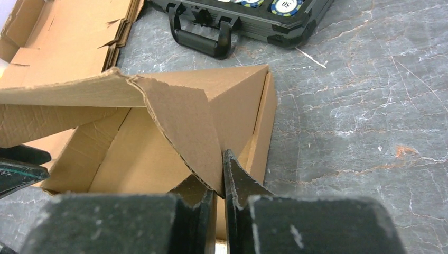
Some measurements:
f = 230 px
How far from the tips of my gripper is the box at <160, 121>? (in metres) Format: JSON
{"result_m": 0.073}
